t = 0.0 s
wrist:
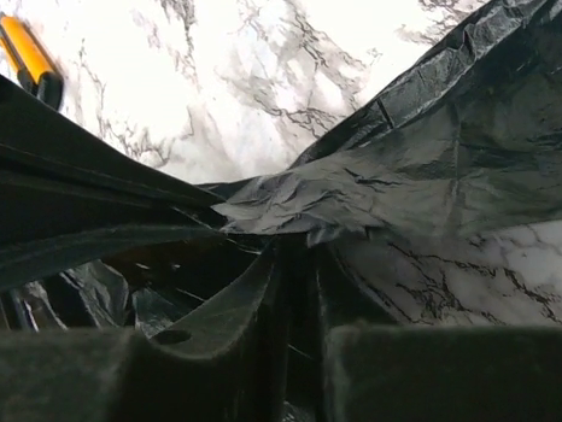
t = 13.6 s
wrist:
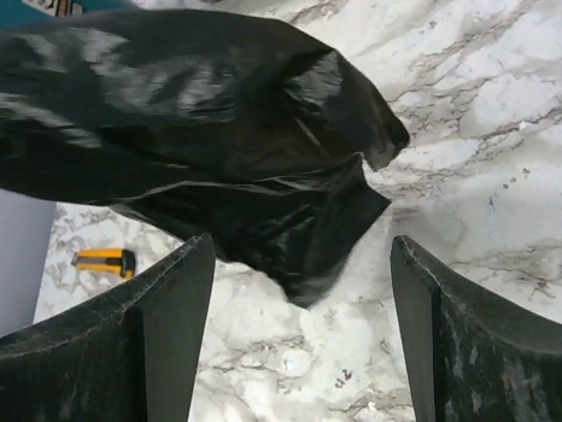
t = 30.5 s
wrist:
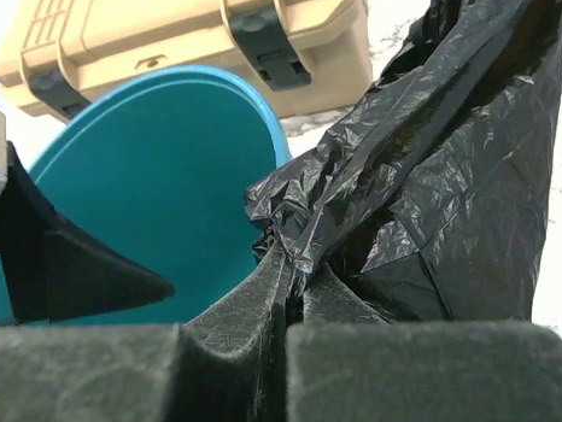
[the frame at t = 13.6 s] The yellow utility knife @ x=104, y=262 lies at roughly 664 mm from the camera.
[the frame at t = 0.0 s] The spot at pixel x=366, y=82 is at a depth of 187 mm.
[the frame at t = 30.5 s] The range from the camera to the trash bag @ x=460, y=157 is 137 mm.
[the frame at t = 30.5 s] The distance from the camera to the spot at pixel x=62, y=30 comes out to 536 mm.
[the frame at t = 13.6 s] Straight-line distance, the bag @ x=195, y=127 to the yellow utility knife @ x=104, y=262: 523 mm.
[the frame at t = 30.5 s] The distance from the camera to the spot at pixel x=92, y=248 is 236 mm.
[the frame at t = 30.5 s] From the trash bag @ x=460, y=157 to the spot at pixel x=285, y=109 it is 490 mm.
